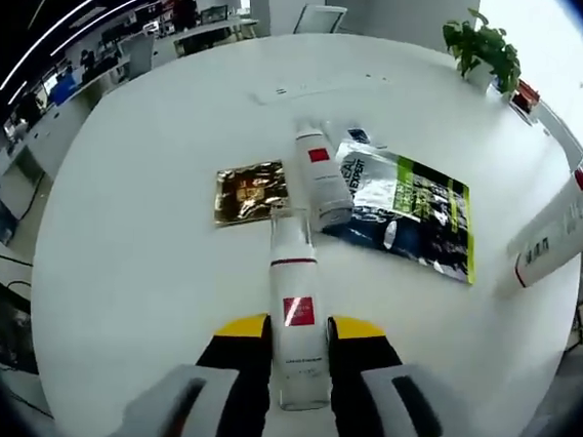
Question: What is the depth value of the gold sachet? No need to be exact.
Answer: 7in

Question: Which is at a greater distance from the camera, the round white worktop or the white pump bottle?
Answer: the round white worktop

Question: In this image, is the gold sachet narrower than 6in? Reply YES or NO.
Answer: YES

